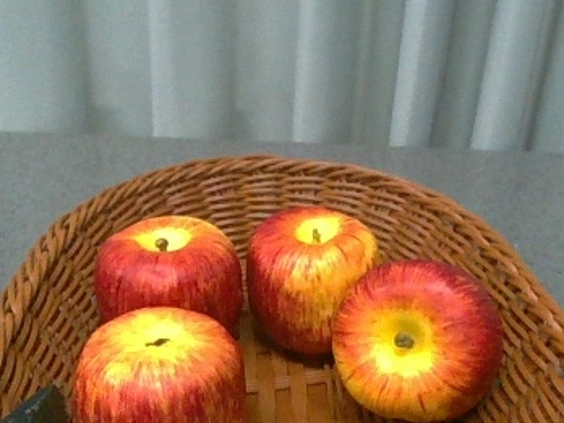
**Question:** Which side should I shove the streaked apple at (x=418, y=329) from, left or right, so it slides out of the frame across the closer side edge?
**Answer:** left

**Question:** Someone directly in front of the camera, looking back at it, wants to face the streaked apple. Should they turn left or right?
**Answer:** left

